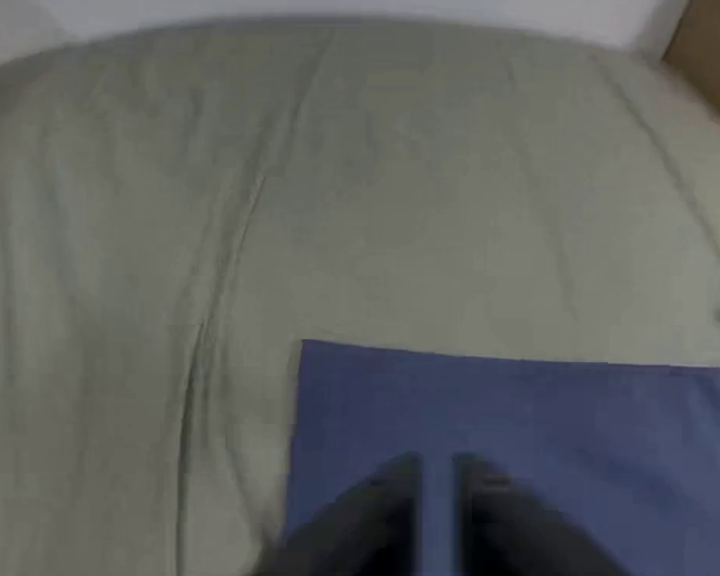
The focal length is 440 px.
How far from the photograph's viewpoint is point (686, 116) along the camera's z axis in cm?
57.2

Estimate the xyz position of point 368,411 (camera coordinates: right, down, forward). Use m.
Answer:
(0.004, 0.073, 0.256)

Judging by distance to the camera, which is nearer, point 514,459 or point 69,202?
point 514,459

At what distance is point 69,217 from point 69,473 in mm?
228

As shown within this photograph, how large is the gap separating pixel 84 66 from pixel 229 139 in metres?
0.364

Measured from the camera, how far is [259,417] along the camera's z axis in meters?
0.250

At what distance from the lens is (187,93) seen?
1.547 ft

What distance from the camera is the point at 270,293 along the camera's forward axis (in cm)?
30.5

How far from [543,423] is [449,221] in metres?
0.183

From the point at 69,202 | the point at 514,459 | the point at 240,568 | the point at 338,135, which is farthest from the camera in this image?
the point at 338,135

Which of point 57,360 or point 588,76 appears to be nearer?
point 57,360

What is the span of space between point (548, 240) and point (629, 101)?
0.424 metres

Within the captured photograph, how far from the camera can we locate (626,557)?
0.630 ft

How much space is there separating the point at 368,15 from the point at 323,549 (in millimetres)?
787

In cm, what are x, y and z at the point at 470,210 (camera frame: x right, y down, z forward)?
(9.5, -6.8, 36.8)

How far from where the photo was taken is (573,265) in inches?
13.20

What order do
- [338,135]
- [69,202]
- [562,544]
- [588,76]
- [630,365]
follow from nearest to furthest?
[562,544] → [630,365] → [69,202] → [338,135] → [588,76]

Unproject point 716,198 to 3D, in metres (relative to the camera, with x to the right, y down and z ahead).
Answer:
(0.452, -0.117, 0.427)

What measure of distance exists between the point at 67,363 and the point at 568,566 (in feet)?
1.021

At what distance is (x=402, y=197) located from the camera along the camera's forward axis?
37.3cm

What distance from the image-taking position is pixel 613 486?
8.88 inches

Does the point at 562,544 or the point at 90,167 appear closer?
the point at 562,544

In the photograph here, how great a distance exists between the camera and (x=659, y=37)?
73.5 centimetres
